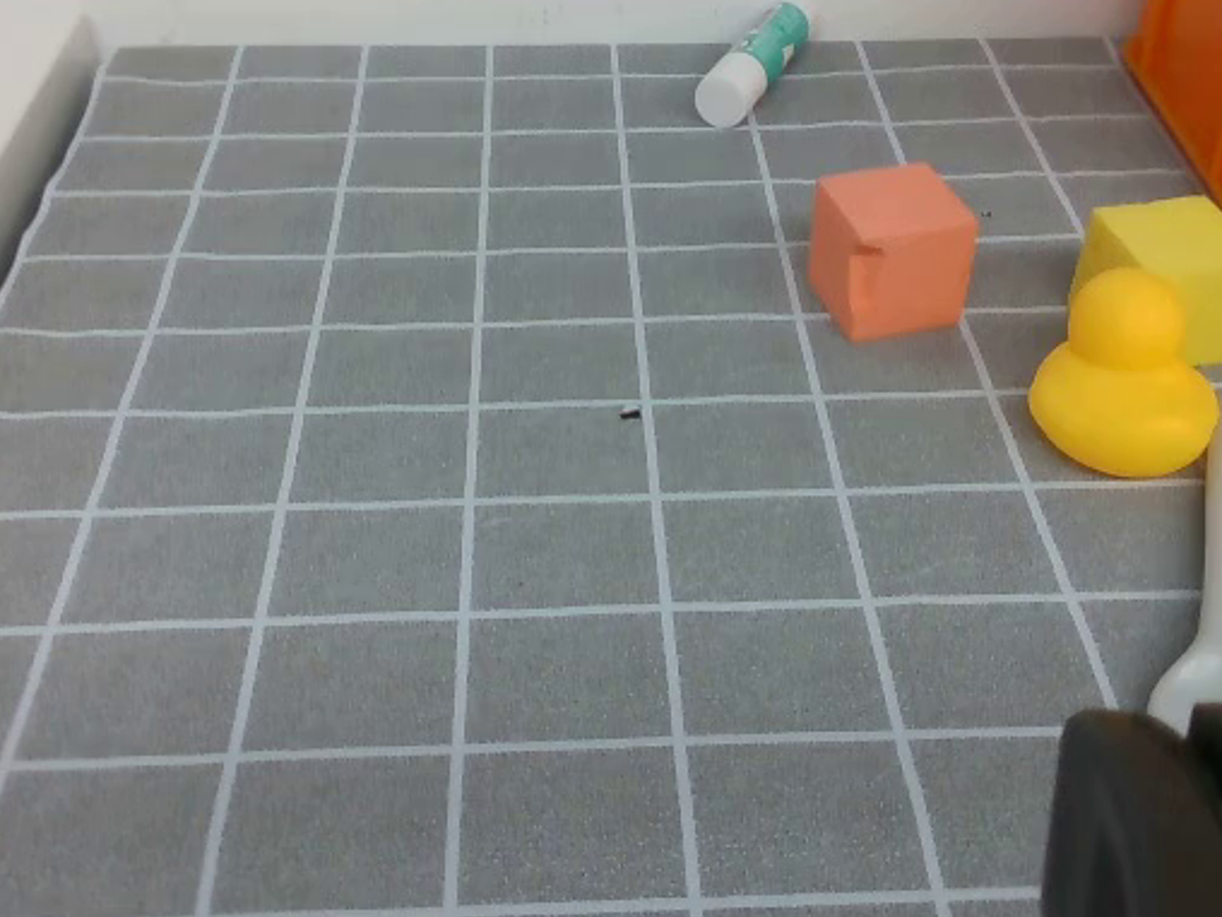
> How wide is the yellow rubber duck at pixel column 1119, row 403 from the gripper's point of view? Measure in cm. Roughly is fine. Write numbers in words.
four centimetres
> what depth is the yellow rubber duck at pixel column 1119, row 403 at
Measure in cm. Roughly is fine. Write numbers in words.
thirty-nine centimetres
